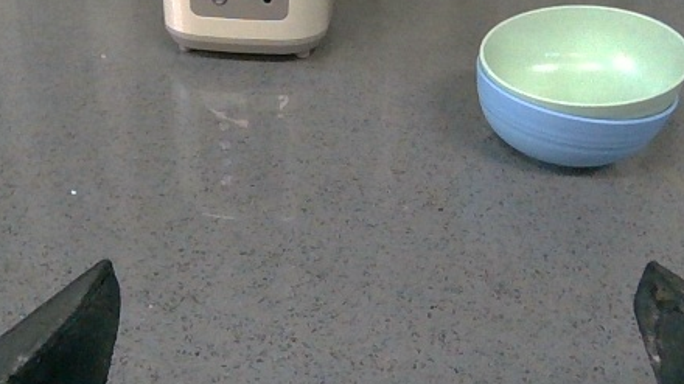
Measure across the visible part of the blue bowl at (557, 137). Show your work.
Physical size ~ 10.9 cm
Opposite edges: (480, 105), (651, 139)
Size in pixels = sqrt((651 - 480)**2 + (139 - 105)**2) = 174 px
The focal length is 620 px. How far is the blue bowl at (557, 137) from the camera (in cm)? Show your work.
Distance from the camera = focal length * physical size / size in pixels = 620 * 10.9 / 174 = 38.8 cm
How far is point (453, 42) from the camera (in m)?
0.62
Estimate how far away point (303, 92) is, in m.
0.51
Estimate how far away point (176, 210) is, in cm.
37.4
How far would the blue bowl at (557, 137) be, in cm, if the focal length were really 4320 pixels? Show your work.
Distance from the camera = focal length * physical size / size in pixels = 4320 * 10.9 / 174 = 270.6 cm
